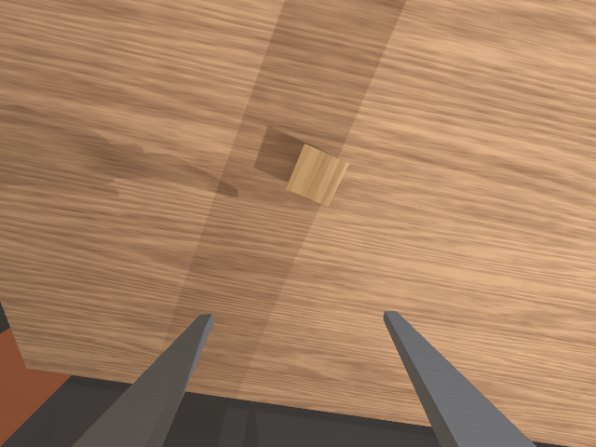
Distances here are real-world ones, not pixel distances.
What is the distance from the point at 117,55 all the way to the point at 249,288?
27.2 centimetres

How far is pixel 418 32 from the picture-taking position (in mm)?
182

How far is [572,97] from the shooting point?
0.643 feet

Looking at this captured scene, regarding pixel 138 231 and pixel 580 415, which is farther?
pixel 580 415

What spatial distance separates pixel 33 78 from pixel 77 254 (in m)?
0.190

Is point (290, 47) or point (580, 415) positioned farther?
point (580, 415)

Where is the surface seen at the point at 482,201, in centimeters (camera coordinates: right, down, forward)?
(20.2, -2.4, 23.2)

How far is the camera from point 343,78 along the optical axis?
0.639ft

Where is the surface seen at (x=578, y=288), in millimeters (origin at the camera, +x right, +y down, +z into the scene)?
(355, 82, 269)

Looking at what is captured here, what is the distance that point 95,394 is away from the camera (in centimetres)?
42.2

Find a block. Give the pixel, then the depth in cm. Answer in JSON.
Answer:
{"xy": [317, 175], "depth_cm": 18.5}

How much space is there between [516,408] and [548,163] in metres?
0.409

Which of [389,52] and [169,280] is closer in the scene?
[389,52]

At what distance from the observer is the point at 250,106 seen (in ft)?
0.671

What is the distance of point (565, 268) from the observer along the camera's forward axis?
0.259 m

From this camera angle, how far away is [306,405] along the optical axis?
36.4 centimetres

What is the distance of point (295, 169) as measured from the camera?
0.604 feet

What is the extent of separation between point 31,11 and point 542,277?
1.949 feet
